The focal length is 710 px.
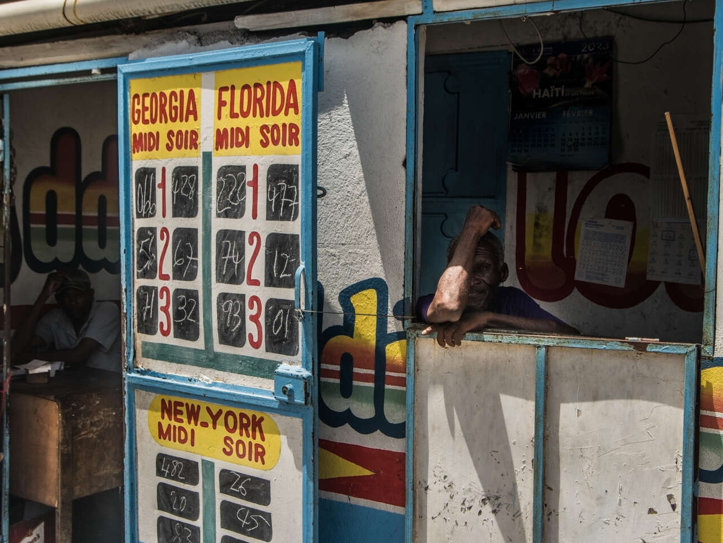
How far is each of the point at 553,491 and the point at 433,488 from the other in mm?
453

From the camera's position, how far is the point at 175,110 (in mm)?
3029

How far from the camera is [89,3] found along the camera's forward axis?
3.13 m

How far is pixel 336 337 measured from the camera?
9.64ft

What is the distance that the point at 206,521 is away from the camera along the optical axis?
307 centimetres

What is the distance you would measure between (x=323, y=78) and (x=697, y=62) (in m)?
1.90

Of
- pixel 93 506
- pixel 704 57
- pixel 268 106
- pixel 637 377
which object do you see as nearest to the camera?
pixel 637 377

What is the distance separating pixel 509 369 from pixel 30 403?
2.77m

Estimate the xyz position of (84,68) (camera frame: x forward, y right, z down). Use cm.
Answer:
(350, -135, -99)

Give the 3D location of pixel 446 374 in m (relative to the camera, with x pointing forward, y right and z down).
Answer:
(2.65, 0.32, 0.38)

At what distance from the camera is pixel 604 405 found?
7.83ft

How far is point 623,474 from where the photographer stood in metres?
2.37

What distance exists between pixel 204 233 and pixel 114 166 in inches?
95.9

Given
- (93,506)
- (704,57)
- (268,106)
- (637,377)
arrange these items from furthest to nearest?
(93,506) → (704,57) → (268,106) → (637,377)

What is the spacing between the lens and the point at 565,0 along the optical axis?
2380 mm

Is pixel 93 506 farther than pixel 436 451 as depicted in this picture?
Yes

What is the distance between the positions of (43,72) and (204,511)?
90.6 inches

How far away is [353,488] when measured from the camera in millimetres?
2929

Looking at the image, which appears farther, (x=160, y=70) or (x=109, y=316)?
(x=109, y=316)

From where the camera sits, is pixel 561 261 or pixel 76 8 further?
pixel 561 261

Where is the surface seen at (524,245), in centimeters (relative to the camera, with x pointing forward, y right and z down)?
(381, 88, -14)

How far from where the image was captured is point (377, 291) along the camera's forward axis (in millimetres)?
2839

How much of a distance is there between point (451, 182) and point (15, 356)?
3.00 metres
